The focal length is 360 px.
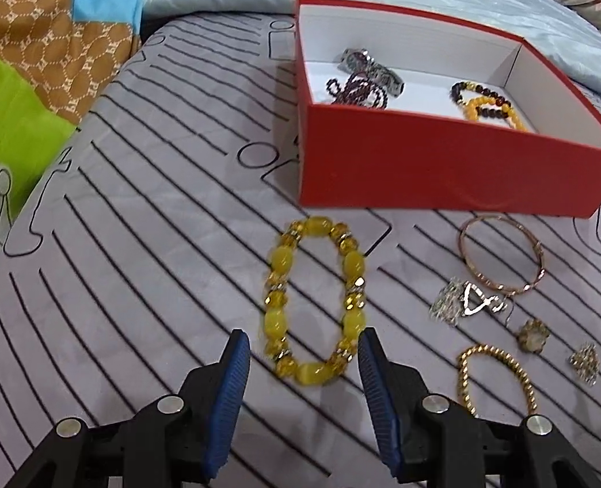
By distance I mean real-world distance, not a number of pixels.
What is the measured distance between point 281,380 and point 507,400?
10.9 centimetres

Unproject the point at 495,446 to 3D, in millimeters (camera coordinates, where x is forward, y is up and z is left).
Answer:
(65, -48, -46)

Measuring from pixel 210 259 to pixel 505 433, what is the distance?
14.6 centimetres

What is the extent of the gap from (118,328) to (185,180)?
0.094 metres

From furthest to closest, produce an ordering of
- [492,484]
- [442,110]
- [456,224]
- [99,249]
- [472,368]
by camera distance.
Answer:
[442,110] → [456,224] → [99,249] → [472,368] → [492,484]

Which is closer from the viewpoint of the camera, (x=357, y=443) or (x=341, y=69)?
(x=357, y=443)

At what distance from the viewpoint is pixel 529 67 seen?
26.0 centimetres

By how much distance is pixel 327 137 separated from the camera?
154mm

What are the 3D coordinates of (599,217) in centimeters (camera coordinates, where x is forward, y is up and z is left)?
(21.1, 2.2, -24.3)

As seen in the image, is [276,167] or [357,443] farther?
[276,167]

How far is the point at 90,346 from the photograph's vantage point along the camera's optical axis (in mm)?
140

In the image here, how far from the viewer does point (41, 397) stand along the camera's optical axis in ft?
0.398

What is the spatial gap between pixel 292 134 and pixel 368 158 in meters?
0.082

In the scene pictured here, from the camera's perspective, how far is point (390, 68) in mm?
298

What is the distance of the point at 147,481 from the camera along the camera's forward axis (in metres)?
0.052

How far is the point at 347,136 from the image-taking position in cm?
15.3

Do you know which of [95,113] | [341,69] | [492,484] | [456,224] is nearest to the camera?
[492,484]

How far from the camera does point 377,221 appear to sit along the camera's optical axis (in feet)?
0.633

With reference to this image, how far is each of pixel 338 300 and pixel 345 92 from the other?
0.159 metres

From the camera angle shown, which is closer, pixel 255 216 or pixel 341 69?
pixel 255 216

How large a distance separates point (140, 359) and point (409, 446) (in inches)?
4.74

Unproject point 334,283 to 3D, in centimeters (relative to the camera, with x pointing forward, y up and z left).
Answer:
(17.0, -1.9, -1.7)

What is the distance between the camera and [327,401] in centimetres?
13.8
